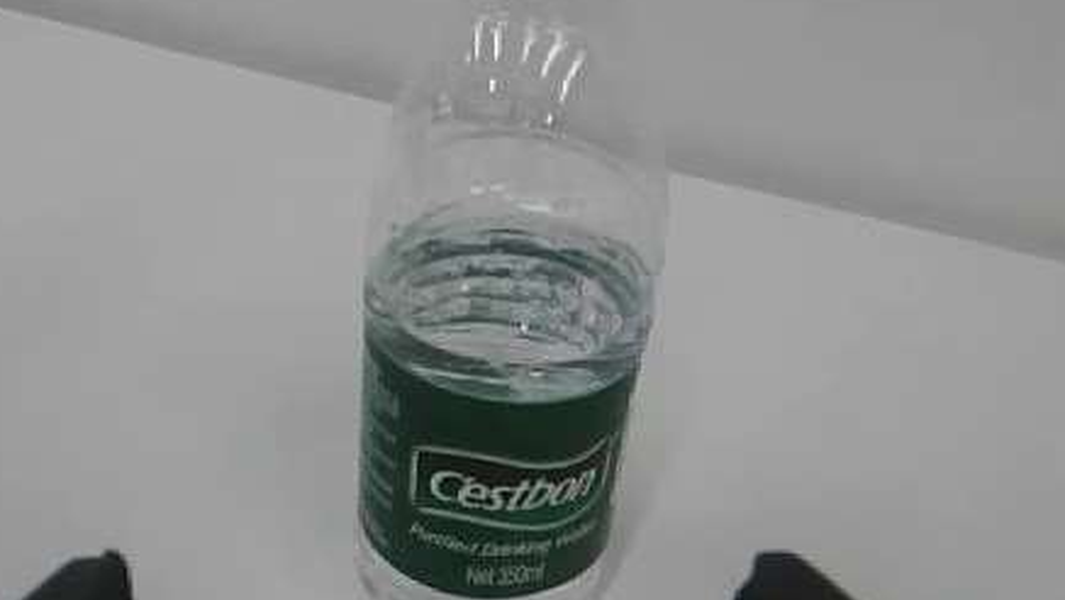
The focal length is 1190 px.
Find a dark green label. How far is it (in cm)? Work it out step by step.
Position in the image: (488, 496)
Opposite edges: (361, 464), (613, 492)
Size in pixels = √((613 − 361)² + (492 − 464)²) = 254 px
Physical size ≈ 5.4 cm
Distance = focal length × physical size ÷ size in pixels = 1190 × 5.4 ÷ 254 = 25.3 cm
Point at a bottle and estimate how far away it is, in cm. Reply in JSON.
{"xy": [515, 228], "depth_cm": 22.2}
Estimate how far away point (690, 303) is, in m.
0.415
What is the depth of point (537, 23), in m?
0.209
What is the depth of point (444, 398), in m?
0.232
